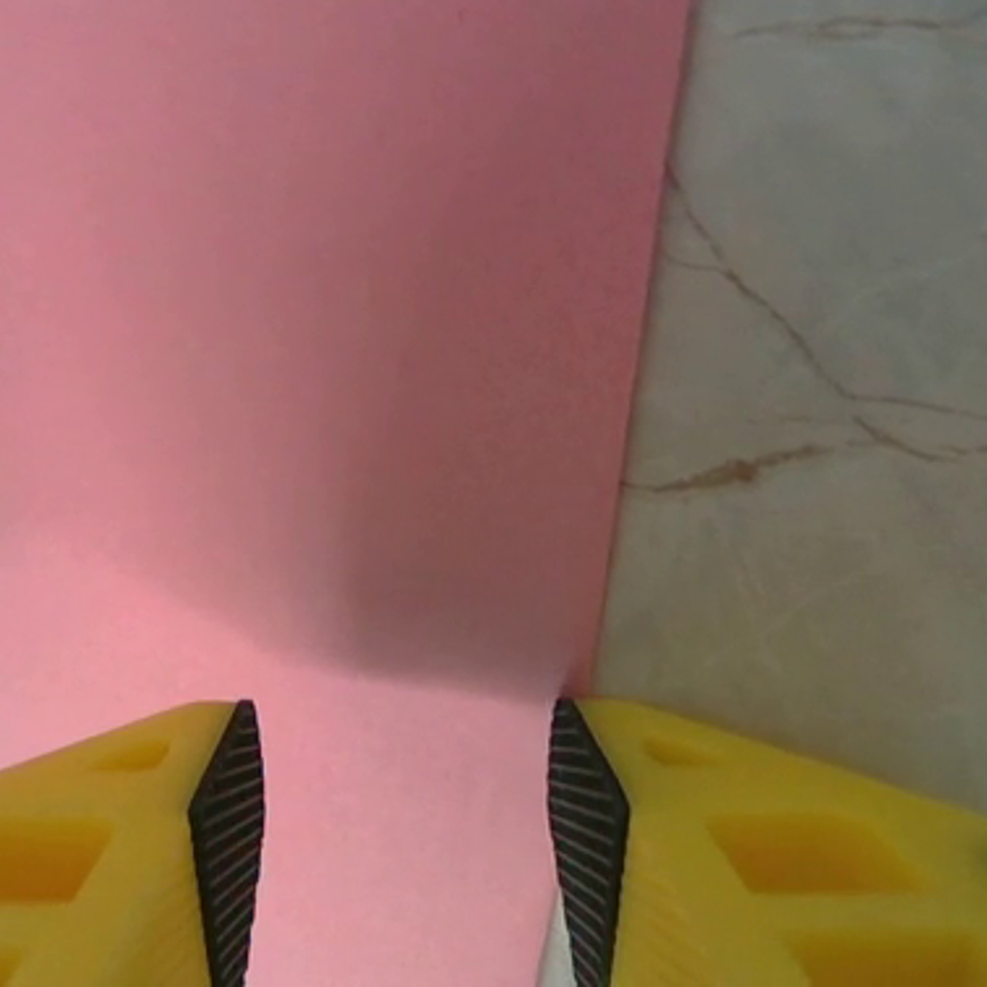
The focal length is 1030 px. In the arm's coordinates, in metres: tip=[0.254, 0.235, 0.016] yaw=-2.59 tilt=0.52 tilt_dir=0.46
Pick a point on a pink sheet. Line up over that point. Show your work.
Pink sheet: at (204, 84)
Going straight down, the gripper lands at: (439, 704)
Offset right in the image ≈ -0.021 m
Offset up in the image ≈ 0.057 m
Image right, in the arm's axes = (cos(yaw), sin(yaw)) = (cos(-2.59), sin(-2.59)) = (-0.852, -0.524)
Image up, in the arm's axes = (-sin(yaw), cos(yaw)) = (0.524, -0.852)
Move = offset right × image right + offset up × image up = -0.021 × (-0.852, -0.524) + 0.057 × (0.524, -0.852) = (0.048, -0.038) m
Goal = tip + move = (0.254, 0.235) + (0.048, -0.038) = (0.302, 0.197) m
Distance to move = √(0.048² + (-0.038)²) = 0.061 m
Already lined up (within 0.02 m)? 0.061 ≥ 0.02, so no
